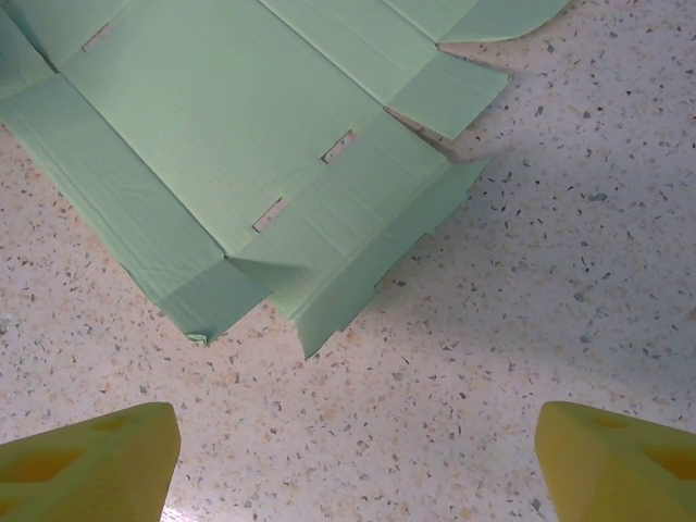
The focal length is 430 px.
> How much distance separates the camera from pixel 520,21?
A: 10cm
B: 20cm
B: 20cm
> How much distance separates the camera from pixel 580,430?
A: 4cm
B: 16cm
C: 34cm
D: 8cm
D: 8cm
> How much distance separates the camera from pixel 11,195?
A: 45cm
B: 22cm
B: 22cm
> How much distance separates the camera from pixel 460,263?
A: 18cm
B: 9cm
C: 13cm
A: 18cm
